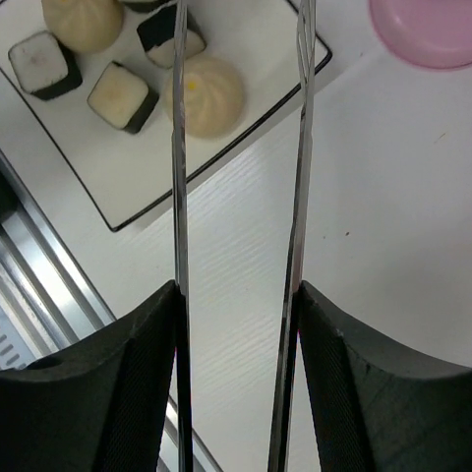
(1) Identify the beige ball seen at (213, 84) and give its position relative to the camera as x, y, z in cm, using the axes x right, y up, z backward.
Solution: [-1.9, 10.7, -26.8]
